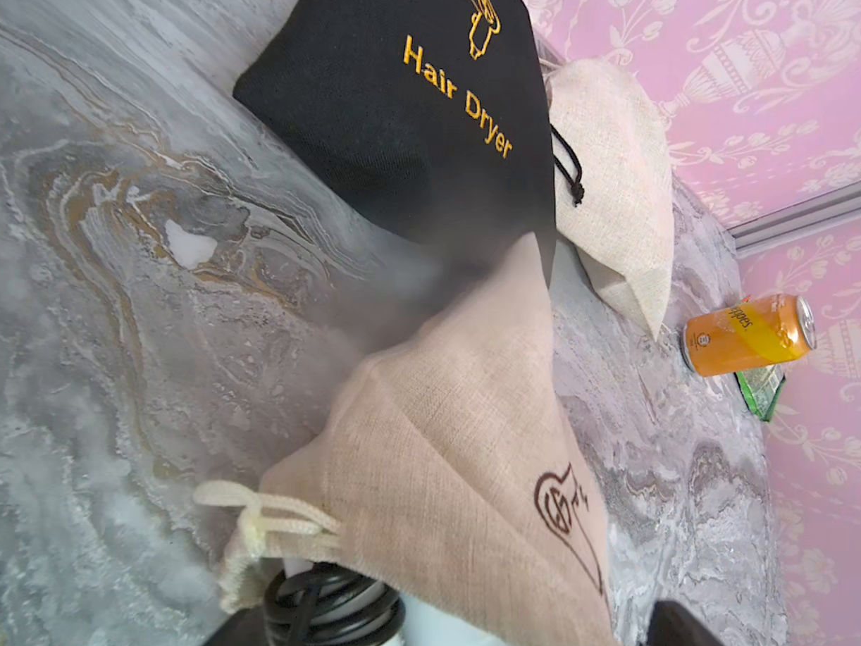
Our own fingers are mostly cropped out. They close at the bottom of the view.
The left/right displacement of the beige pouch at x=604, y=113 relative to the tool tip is 0.116 m to the right.
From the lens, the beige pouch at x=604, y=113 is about 0.384 m away.
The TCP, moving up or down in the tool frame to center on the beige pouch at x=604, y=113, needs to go 0.079 m up.
